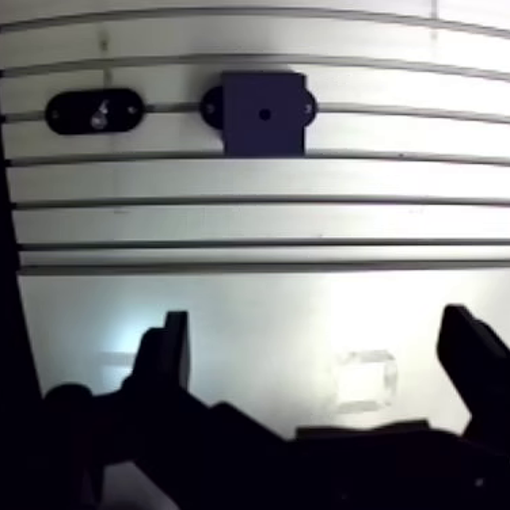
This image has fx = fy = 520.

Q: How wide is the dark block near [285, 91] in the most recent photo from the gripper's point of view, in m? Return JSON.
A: {"estimate_m": 0.07}
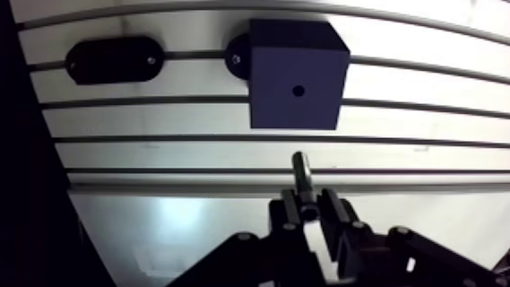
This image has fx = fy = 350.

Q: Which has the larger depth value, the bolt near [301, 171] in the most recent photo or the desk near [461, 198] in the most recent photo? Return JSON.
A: {"estimate": "desk"}
